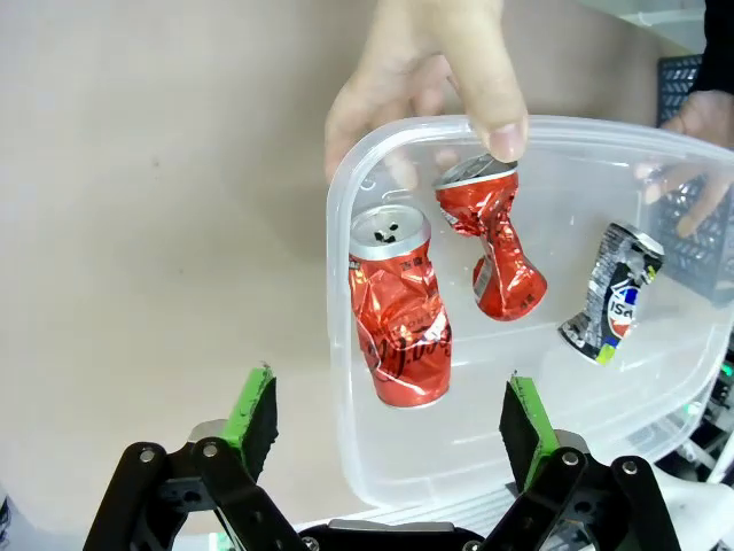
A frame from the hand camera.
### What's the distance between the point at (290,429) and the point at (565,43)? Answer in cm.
Around 48.9cm

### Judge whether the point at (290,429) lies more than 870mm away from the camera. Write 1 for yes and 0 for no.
0

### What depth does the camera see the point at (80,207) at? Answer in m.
Around 0.284m

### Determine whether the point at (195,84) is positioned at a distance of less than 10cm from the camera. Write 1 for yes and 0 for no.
0

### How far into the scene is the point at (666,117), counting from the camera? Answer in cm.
Around 38.1cm

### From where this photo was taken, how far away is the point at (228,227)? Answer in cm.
Around 32.5cm

